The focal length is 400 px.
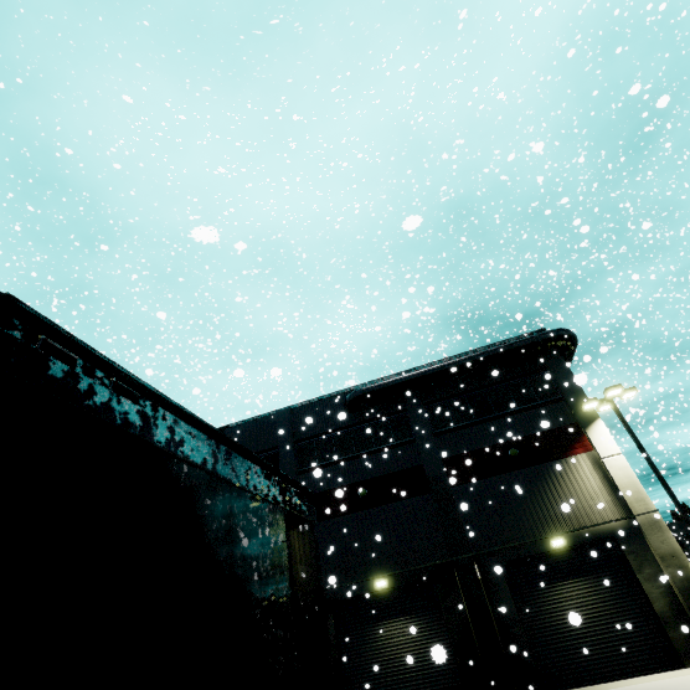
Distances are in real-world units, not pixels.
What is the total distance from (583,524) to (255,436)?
17.9 metres

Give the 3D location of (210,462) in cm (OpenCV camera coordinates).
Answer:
(-62, 54, 184)

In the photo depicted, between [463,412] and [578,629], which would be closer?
[578,629]

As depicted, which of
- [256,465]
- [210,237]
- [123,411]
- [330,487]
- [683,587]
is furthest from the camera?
[330,487]

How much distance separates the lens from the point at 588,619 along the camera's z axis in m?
16.6

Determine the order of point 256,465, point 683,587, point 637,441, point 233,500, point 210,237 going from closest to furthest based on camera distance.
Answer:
point 233,500
point 256,465
point 210,237
point 683,587
point 637,441

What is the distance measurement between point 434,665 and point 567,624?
5.71m

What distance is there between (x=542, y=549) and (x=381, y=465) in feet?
26.8

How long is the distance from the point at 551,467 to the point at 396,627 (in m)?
10.3

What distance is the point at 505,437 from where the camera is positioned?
2078 centimetres

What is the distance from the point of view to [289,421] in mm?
24713

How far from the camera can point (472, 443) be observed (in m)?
21.1

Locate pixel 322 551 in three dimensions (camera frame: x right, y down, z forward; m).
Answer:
(-1.19, 10.47, 20.52)

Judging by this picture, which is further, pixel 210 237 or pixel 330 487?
pixel 330 487

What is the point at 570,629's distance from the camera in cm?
1660

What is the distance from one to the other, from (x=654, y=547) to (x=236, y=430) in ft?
71.7

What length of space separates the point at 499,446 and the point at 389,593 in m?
8.85

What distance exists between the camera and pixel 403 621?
18338mm

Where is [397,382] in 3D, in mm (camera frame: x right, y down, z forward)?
(2969, 2172, 22705)

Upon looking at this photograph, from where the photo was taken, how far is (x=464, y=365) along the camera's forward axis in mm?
22114

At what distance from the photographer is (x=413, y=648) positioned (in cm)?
1774

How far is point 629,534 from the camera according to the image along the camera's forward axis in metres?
17.3

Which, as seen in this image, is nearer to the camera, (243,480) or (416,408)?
(243,480)
